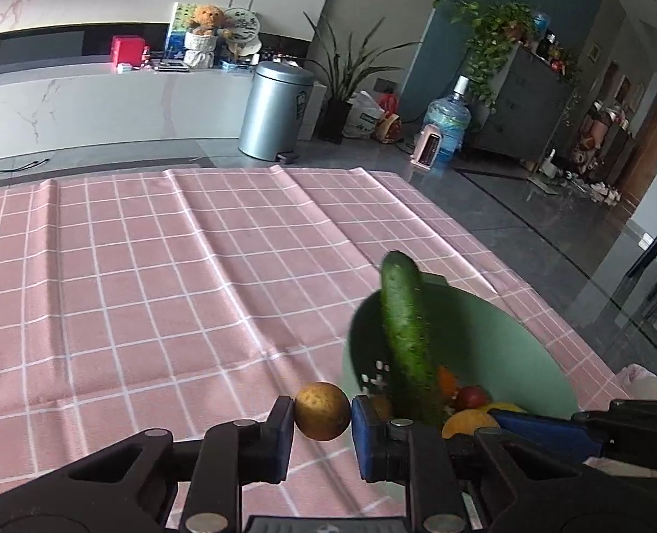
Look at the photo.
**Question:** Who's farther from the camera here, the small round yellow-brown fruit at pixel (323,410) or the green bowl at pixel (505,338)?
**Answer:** The green bowl

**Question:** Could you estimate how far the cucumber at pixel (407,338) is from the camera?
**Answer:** 27.7 centimeters

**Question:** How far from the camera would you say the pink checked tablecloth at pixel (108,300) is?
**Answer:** 31.9 centimeters

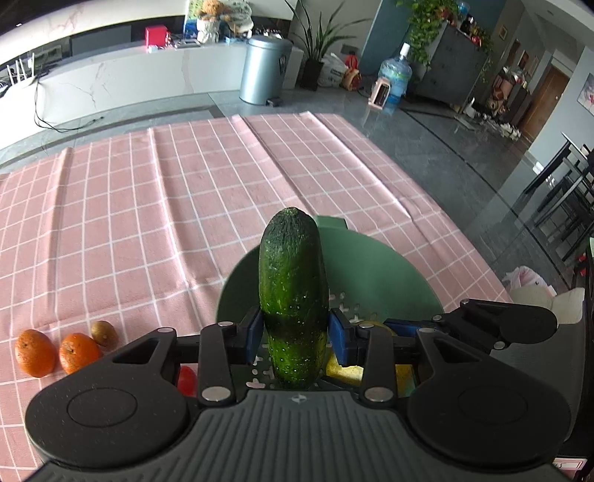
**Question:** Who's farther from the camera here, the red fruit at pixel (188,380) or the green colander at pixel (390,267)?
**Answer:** The green colander

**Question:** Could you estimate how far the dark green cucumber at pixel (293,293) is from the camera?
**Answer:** 12.3 centimeters

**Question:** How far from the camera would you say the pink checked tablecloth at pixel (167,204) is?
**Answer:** 32.3 centimeters

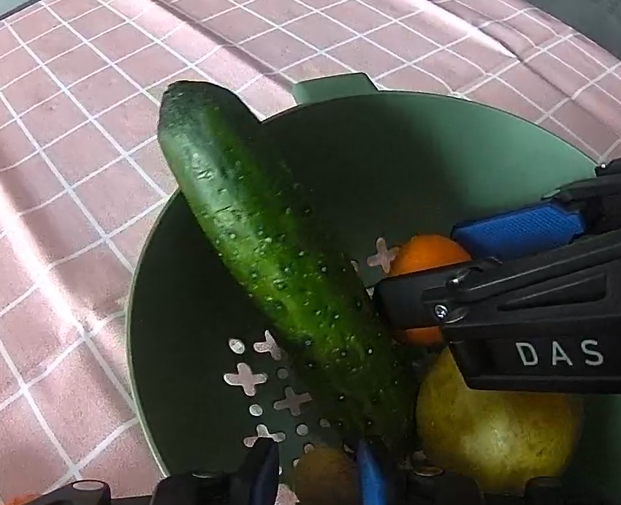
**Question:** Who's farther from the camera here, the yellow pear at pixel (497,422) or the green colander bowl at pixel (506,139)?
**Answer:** The green colander bowl

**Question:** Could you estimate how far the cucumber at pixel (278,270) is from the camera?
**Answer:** 16.5 centimeters

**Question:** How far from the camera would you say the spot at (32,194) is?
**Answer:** 28.6 centimeters

